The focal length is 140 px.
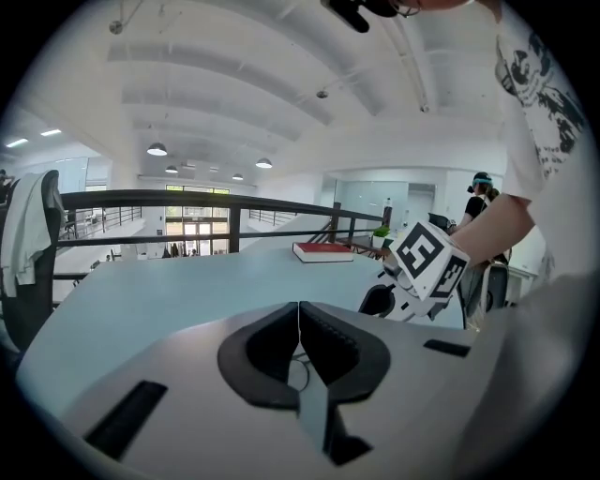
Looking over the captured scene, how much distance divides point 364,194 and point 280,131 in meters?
3.82

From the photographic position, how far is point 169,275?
33.9cm

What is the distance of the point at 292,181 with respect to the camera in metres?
5.22

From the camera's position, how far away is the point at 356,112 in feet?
9.39

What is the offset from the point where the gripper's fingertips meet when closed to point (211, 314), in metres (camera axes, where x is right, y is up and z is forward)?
(-0.186, -0.110, 0.132)

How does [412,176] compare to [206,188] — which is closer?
[412,176]

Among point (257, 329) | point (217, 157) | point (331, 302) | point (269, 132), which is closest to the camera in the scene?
point (257, 329)

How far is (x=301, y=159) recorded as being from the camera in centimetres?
471.3

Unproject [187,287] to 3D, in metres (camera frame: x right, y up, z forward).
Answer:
(-0.296, -0.140, 0.310)

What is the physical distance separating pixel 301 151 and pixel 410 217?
4615mm

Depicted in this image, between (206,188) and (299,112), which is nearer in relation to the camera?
(299,112)

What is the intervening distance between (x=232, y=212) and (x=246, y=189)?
245.40 inches

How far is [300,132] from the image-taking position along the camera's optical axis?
4.34 metres

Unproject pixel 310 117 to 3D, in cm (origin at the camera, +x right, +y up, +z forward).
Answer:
(37.8, 356.1, 353.0)

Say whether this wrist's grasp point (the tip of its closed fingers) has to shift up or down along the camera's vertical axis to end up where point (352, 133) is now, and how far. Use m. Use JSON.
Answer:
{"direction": "up", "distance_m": 2.858}

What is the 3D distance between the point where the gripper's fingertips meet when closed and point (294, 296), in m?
0.27

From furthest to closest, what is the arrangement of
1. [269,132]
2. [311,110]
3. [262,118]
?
1. [269,132]
2. [262,118]
3. [311,110]

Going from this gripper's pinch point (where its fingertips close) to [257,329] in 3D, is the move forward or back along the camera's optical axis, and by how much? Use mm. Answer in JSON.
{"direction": "back", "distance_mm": 42}

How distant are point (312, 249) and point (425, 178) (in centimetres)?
512.1

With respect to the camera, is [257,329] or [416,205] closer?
[257,329]

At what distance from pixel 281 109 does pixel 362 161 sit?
2.71 meters

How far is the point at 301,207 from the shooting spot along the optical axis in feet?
3.48

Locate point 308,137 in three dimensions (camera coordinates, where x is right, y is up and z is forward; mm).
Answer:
(374, 3446, 4371)

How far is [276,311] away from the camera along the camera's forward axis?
9.4 cm

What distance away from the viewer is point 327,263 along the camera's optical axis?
626mm

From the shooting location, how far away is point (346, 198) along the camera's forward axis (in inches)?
219.66

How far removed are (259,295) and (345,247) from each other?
21.63 inches
